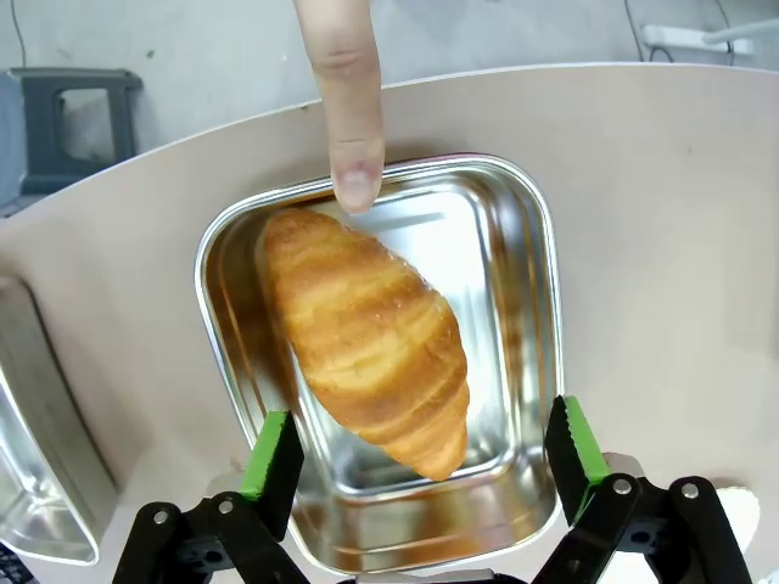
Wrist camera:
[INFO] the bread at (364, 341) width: 6.4 centimetres
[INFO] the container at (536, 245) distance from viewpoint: 15.6 centimetres
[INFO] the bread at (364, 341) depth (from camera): 16.5 centimetres
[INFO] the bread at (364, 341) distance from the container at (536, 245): 7.3 centimetres
